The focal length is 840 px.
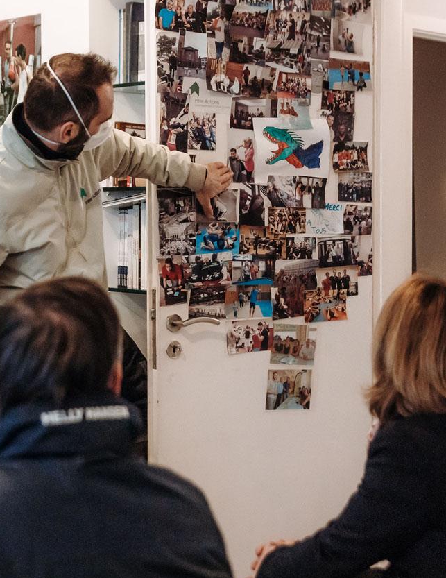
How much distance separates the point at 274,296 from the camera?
8.69ft

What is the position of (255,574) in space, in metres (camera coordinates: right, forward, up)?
(0.07, 1.71, -0.58)

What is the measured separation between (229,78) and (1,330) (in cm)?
162

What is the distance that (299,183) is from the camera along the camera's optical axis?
105 inches

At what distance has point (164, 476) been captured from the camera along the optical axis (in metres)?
1.10

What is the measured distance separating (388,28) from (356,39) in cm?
20

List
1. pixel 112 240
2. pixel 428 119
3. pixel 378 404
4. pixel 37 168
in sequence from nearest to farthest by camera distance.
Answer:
1. pixel 378 404
2. pixel 37 168
3. pixel 112 240
4. pixel 428 119

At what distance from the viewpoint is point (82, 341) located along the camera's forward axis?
3.55ft

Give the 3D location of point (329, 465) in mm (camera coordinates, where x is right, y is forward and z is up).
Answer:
(349, 2782, -580)

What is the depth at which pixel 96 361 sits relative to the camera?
1.08 m

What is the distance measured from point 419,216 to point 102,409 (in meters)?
3.61

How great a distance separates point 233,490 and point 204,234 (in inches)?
31.7

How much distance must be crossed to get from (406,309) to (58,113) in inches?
39.2

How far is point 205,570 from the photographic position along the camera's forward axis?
105 cm

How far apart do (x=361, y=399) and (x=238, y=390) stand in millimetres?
451

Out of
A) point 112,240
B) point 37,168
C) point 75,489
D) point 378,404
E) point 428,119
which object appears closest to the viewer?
point 75,489

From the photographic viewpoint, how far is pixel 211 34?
2480mm

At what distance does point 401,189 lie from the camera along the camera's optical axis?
293 cm

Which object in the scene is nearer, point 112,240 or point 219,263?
point 219,263

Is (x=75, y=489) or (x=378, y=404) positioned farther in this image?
(x=378, y=404)

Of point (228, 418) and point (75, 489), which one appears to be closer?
point (75, 489)

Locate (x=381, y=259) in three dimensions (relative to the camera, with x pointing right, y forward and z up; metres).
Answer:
(0.54, 2.88, 0.10)

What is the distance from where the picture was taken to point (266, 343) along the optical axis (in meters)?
2.65
